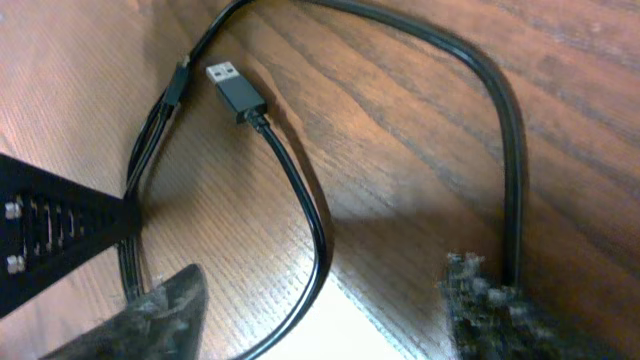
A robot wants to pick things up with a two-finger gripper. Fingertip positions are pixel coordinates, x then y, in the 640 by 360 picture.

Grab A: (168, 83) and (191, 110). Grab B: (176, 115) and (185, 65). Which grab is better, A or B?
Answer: A

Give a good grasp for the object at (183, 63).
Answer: [[165, 75], [191, 123]]

